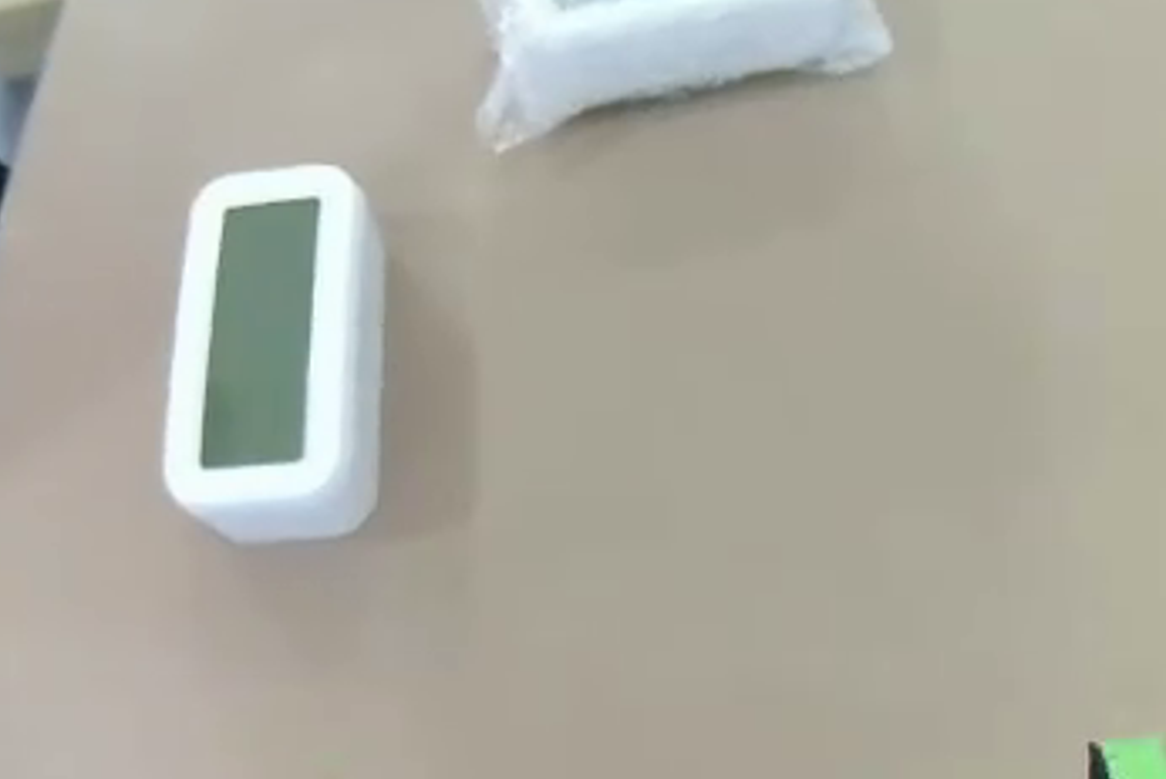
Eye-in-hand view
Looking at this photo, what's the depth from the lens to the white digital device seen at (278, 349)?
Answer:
42.2 cm
